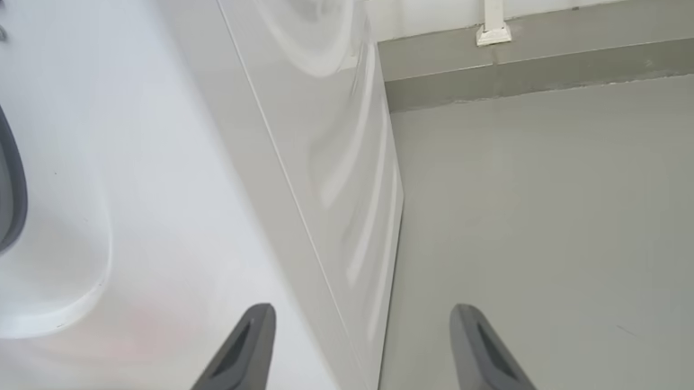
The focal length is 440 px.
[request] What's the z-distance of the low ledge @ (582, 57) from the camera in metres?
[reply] Its depth is about 0.836m.
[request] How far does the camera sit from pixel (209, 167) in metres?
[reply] About 0.220m from the camera.
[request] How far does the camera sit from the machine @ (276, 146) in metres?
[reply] I'd estimate 0.267m.
